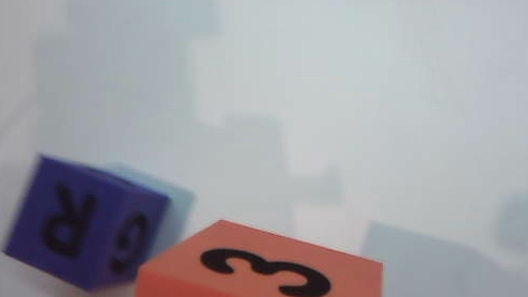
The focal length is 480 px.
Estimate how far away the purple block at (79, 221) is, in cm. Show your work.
Real size ≈ 7.0 cm
Opposite edges: (24, 198), (151, 252)
Size in pixels = √((151 − 24)² + (252 − 198)²) = 138 px
Distance from the camera = focal length × real size ÷ size in pixels = 480 × 7.0 ÷ 138 = 24.3 cm
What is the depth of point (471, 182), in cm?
25.5
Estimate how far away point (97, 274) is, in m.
0.227
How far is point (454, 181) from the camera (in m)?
0.256
